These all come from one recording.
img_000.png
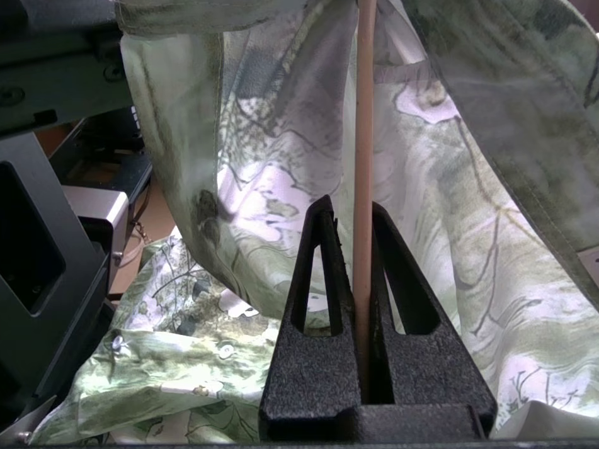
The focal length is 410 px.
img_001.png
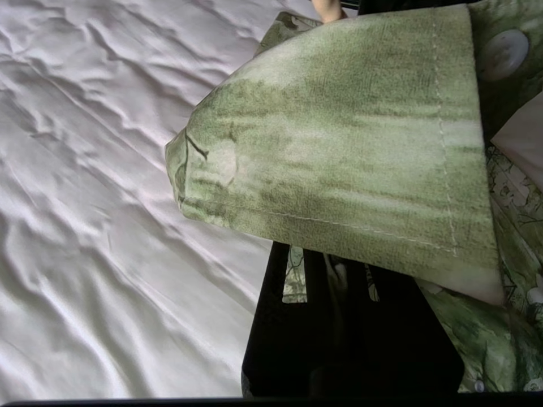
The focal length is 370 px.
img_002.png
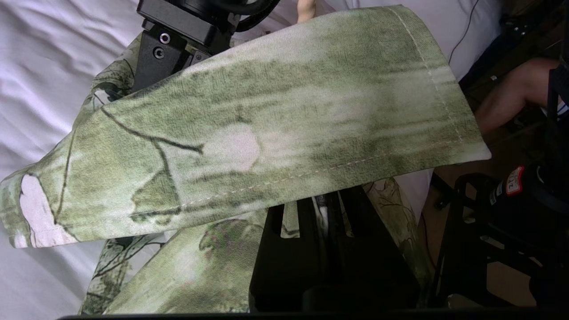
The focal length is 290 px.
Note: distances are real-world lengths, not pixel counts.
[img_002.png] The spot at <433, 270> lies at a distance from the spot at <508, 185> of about 6 inches.
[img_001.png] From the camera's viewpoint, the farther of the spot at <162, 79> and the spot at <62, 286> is the spot at <162, 79>.
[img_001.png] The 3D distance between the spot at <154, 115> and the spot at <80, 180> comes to 4 inches.
